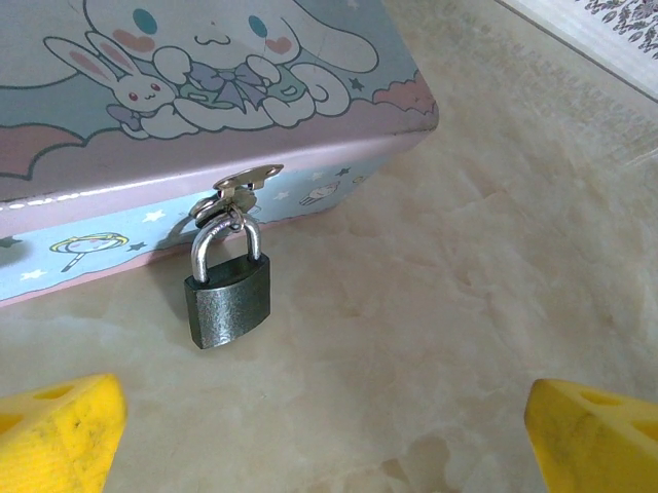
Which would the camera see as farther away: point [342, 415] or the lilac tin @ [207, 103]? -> Of point [342, 415] and the lilac tin @ [207, 103], the camera is farther from point [342, 415].
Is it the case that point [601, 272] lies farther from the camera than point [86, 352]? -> Yes.
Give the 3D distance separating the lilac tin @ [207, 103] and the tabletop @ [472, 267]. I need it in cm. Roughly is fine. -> A string stretched from the lilac tin @ [207, 103] to the tabletop @ [472, 267] would measure 20 centimetres.
